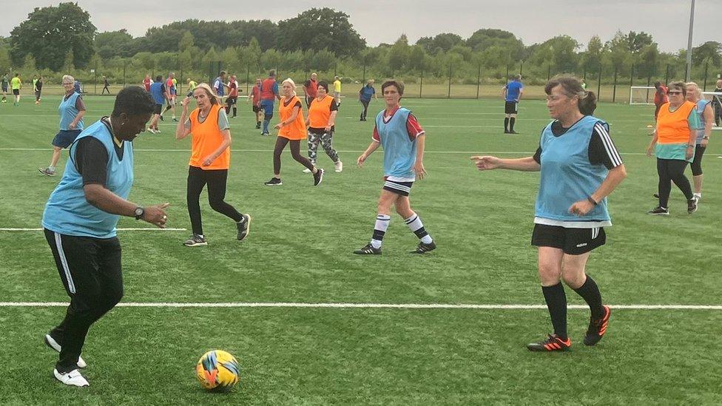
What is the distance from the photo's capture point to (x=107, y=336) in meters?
6.72

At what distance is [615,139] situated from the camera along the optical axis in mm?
29484

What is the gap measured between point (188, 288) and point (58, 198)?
9.62ft

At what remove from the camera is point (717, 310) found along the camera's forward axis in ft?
25.8

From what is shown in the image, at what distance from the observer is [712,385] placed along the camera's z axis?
593cm

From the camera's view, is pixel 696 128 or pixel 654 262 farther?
pixel 696 128

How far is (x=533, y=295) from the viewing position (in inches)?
328

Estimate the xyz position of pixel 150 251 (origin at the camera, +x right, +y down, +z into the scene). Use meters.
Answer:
(-2.35, 0.54, 10.06)

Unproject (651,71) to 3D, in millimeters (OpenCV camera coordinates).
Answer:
(22954, -10410, 71250)

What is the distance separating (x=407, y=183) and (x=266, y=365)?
13.8 feet

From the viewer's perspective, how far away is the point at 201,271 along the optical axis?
359 inches

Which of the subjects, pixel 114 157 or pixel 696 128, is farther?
pixel 696 128

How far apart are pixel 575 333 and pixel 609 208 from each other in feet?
23.5

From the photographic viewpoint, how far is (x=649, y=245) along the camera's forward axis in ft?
36.1

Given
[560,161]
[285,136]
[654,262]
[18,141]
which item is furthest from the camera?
[18,141]

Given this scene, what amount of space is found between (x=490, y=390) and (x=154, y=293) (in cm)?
358

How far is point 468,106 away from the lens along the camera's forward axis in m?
54.6

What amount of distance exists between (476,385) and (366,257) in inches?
165

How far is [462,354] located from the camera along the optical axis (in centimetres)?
651

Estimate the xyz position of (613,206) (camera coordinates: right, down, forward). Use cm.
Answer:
(399, 6, 1424)

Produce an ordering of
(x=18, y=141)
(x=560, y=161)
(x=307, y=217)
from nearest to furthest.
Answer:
1. (x=560, y=161)
2. (x=307, y=217)
3. (x=18, y=141)

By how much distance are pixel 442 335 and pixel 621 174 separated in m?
1.85

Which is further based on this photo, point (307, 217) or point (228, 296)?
point (307, 217)
